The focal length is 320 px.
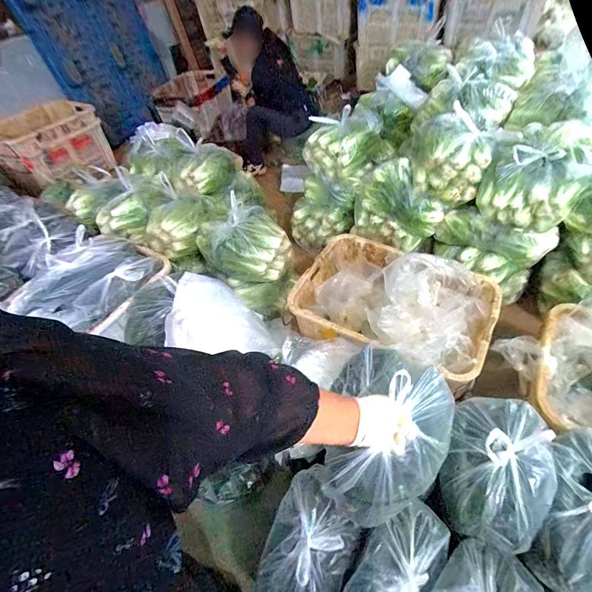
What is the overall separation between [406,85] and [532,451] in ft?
7.209

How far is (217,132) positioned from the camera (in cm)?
220.3

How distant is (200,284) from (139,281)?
0.244 m

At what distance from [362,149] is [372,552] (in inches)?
65.35

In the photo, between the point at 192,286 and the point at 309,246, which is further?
the point at 309,246

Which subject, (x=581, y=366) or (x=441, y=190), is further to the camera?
(x=441, y=190)

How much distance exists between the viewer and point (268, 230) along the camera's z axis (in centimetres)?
134.1

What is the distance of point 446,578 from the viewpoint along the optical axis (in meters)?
0.626

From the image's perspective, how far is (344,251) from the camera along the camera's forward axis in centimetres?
142.1

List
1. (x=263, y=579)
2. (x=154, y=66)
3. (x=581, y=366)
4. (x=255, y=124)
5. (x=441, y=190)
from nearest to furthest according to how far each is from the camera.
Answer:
(x=263, y=579) → (x=581, y=366) → (x=441, y=190) → (x=154, y=66) → (x=255, y=124)

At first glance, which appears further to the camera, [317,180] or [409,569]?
[317,180]

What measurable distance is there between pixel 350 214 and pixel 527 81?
110.6cm

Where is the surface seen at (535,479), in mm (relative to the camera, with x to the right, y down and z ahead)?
(507, 387, 656)

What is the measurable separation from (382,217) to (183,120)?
170.9 cm

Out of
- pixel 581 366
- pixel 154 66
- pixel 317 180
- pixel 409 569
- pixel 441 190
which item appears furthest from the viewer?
pixel 154 66

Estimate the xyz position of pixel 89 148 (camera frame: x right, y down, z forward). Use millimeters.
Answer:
(-1184, -857, 1938)

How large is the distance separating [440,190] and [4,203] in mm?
1899

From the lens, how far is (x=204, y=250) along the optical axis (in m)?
1.375

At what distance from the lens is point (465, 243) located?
139.5 cm

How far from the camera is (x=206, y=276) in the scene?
128.8cm

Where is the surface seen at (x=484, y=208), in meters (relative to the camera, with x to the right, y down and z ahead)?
(0.778, -0.361, 1.292)

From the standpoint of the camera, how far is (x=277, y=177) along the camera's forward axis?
255.0cm

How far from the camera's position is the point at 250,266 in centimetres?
131.3
